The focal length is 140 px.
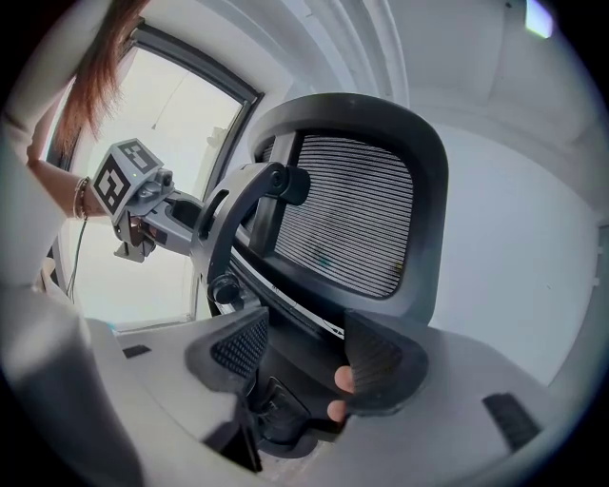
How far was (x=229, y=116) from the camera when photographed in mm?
697

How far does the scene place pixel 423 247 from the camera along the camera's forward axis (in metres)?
0.085

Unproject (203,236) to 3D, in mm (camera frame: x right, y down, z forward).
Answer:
(-90, -4, 112)

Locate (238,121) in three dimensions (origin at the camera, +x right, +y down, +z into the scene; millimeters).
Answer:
(-423, -761, 706)

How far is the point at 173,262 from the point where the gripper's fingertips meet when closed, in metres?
1.068

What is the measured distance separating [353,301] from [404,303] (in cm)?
3.7

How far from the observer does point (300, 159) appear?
0.118 m

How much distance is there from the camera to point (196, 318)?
0.849 meters

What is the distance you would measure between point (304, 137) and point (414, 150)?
3.55 inches

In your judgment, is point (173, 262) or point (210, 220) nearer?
point (210, 220)

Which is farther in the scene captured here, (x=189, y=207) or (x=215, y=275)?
(x=189, y=207)

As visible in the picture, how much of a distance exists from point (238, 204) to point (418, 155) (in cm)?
13.6

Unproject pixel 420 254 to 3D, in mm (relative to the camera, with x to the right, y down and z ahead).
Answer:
(81, 9, 86)

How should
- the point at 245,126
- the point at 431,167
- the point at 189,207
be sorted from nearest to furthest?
the point at 431,167
the point at 189,207
the point at 245,126

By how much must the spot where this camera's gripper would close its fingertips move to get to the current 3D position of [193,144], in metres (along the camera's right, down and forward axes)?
(-0.685, -0.657, 0.550)

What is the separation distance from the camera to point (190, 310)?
2.727ft

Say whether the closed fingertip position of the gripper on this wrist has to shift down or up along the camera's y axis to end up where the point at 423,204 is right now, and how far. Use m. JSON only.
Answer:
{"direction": "up", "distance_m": 0.079}

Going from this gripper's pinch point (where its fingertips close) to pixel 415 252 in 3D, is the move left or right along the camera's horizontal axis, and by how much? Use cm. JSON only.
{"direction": "right", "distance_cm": 8.5}

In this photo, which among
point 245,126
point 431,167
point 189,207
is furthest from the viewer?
point 245,126

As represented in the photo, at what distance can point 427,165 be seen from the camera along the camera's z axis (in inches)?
3.13

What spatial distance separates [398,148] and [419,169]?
2.2cm

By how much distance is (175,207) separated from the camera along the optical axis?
16.2 centimetres

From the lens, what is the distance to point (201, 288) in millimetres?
800

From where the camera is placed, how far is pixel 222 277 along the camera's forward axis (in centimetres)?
9.7

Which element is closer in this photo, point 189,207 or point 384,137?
point 384,137

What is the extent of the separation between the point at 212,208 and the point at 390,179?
15.1cm

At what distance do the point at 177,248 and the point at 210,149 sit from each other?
0.915 m
